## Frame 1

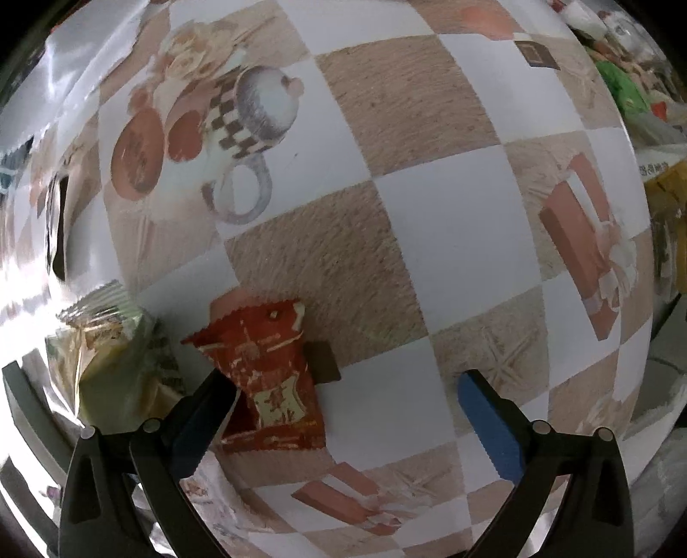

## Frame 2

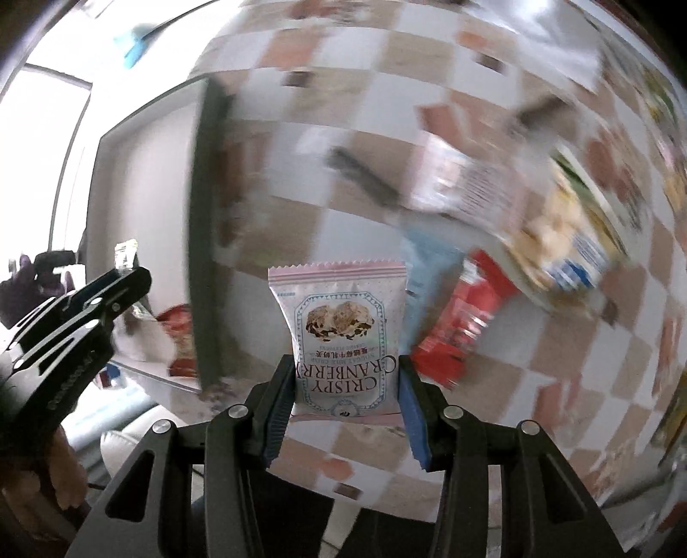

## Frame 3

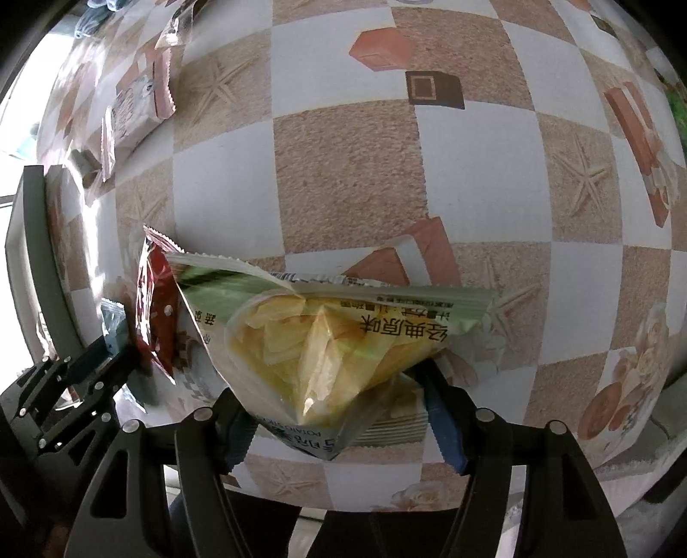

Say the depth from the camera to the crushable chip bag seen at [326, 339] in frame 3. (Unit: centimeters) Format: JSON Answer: {"answer_cm": 7.4}
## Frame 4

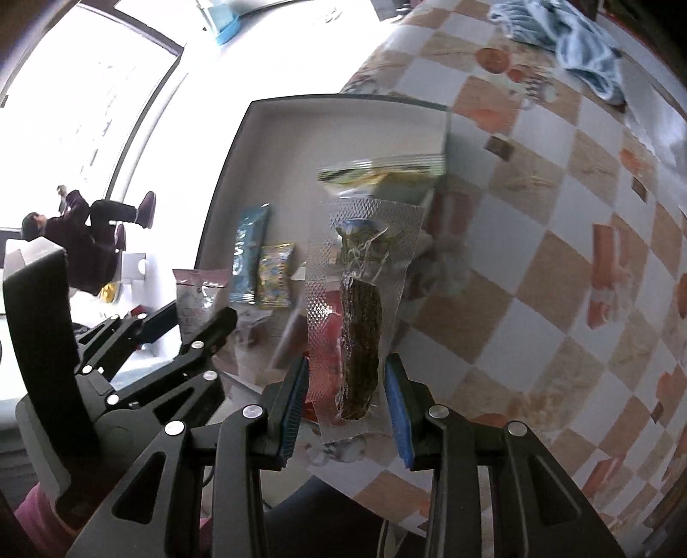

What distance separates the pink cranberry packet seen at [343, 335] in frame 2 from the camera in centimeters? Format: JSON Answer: {"answer_cm": 10.1}
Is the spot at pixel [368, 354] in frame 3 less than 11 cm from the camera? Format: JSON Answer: {"answer": true}
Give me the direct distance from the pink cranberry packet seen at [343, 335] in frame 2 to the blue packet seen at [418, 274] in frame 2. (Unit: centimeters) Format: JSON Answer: {"answer_cm": 9.2}
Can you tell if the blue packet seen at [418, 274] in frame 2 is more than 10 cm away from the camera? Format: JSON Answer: {"answer": true}
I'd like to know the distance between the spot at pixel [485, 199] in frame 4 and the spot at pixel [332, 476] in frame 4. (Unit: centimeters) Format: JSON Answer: {"answer_cm": 33.3}
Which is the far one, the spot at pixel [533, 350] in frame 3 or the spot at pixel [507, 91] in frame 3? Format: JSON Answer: {"answer": "spot at pixel [533, 350] in frame 3"}
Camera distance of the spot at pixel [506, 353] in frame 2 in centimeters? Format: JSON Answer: {"answer_cm": 17.1}
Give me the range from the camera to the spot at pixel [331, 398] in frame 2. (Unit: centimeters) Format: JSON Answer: {"answer_cm": 10.0}
